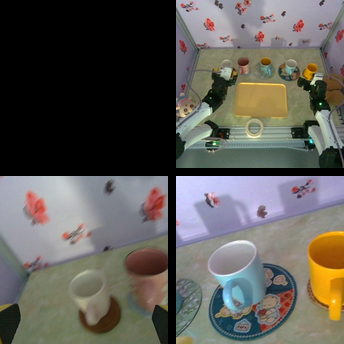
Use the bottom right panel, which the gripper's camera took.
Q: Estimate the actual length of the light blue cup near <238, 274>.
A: Maybe 4.6 inches.
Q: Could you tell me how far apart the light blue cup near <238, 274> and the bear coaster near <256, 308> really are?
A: I'd say 4.0 inches.
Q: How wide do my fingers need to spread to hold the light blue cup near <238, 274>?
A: Maybe 2.9 inches.
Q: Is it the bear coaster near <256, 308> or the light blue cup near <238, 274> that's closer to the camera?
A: It's the light blue cup.
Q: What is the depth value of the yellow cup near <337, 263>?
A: 11.7 inches, roughly.
